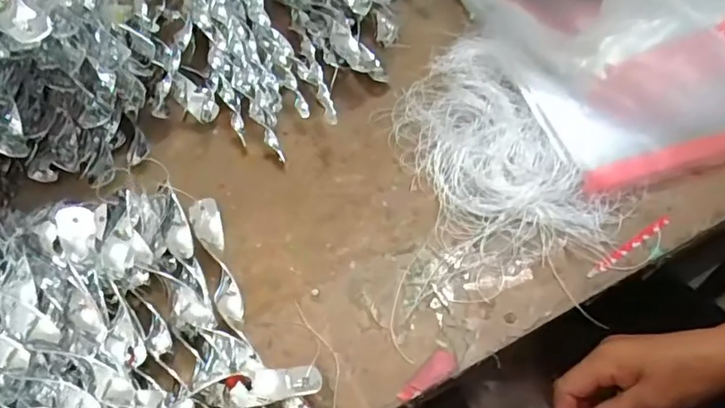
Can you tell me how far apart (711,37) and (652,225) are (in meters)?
0.297

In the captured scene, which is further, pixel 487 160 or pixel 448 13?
pixel 448 13

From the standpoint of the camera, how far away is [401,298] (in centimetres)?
43.1

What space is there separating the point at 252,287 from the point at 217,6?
310mm

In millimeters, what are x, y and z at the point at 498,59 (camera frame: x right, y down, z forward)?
(145, -155, 609)

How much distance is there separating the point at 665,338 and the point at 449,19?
42.2cm

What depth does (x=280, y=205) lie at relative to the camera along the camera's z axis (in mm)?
490

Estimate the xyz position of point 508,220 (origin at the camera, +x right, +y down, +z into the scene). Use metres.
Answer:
(0.123, 0.014, 0.476)

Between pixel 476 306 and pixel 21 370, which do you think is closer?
pixel 21 370

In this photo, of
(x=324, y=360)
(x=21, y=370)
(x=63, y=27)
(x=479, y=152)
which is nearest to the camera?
(x=21, y=370)

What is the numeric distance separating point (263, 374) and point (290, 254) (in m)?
0.118

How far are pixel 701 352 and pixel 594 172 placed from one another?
0.176 meters

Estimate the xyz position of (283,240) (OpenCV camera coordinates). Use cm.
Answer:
(-6.7, 3.1, 46.9)

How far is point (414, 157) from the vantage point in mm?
529

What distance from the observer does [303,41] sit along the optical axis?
1.960 feet

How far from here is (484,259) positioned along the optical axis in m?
0.455

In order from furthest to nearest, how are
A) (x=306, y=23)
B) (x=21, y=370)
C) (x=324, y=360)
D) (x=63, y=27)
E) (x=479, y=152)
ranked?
(x=306, y=23) → (x=479, y=152) → (x=63, y=27) → (x=324, y=360) → (x=21, y=370)

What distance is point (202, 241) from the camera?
0.441 metres

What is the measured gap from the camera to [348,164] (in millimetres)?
522

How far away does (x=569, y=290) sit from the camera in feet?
1.430

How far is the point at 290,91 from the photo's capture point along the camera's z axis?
0.561m

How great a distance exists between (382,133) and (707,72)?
0.359 metres

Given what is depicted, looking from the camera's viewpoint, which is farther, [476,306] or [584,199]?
[584,199]
